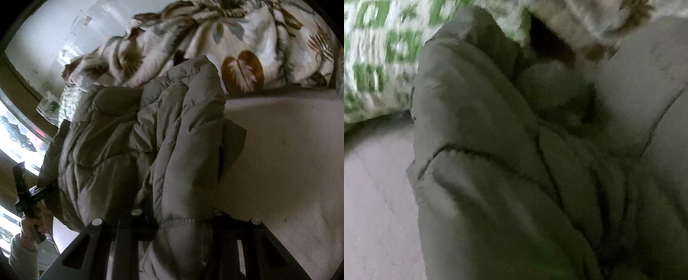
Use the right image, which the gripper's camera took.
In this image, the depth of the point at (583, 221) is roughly 11 centimeters.
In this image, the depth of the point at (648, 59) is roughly 17 centimeters.
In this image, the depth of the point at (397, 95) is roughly 32 centimeters.
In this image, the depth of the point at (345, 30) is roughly 28 centimeters.
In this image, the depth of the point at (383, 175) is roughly 35 centimeters.
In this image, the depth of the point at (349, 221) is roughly 30 centimeters.
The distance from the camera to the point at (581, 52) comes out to 35 centimeters.
